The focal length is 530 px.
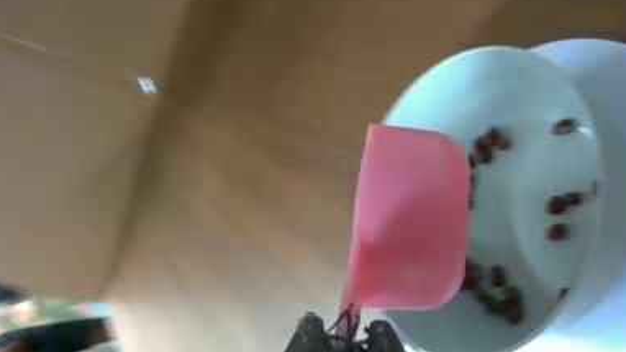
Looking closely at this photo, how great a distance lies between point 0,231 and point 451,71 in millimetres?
894

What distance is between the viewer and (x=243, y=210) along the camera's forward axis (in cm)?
56.6

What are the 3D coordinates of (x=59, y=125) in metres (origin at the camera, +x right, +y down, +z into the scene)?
(-0.410, -0.084, 0.898)

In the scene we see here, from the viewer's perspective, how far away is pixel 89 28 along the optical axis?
876 mm

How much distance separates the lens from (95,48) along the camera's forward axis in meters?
0.887

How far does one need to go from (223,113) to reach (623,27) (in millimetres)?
501

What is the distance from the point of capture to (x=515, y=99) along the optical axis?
222mm

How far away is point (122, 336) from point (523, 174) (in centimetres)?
75.6

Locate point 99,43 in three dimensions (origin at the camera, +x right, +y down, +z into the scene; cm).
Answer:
(-34.7, -21.8, 88.8)

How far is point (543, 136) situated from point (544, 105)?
1.4 centimetres

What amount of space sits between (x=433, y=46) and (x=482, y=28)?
0.143 ft

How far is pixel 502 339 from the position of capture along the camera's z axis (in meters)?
0.194

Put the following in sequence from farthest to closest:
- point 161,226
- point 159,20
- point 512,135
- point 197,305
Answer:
point 159,20 → point 161,226 → point 197,305 → point 512,135

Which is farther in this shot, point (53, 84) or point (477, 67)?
point (53, 84)

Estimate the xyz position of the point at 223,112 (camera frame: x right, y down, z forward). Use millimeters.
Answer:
(-110, -80, 673)

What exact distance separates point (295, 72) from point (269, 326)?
0.241m

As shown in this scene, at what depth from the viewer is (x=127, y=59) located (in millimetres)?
913

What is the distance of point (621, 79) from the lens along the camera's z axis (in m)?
0.197

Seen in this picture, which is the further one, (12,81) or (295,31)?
(12,81)

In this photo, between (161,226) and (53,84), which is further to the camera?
(53,84)

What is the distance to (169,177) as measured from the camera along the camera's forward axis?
31.40 inches

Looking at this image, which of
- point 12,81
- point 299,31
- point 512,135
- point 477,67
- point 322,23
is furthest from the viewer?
point 12,81

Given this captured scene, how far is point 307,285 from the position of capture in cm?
43.3
